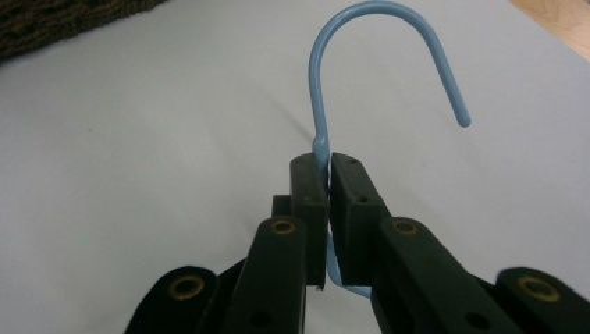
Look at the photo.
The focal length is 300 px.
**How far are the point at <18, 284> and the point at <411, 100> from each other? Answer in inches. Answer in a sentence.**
They're about 9.6 in apart.

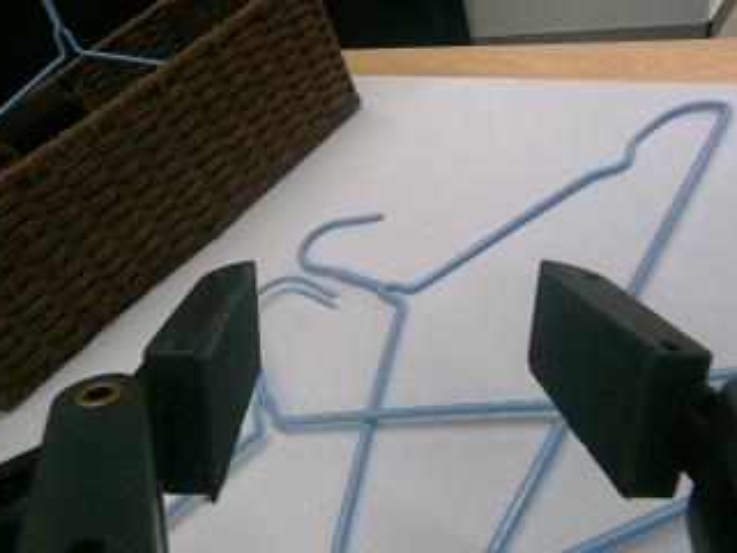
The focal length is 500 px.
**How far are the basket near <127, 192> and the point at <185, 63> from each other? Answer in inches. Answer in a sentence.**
They're about 3.8 in apart.

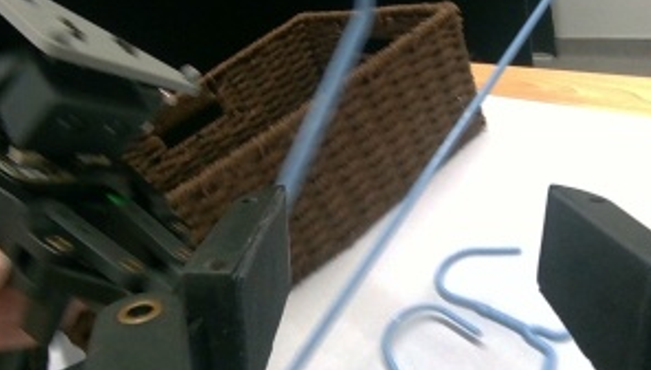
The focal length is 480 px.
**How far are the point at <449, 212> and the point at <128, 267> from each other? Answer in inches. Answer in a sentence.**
They're about 10.6 in apart.

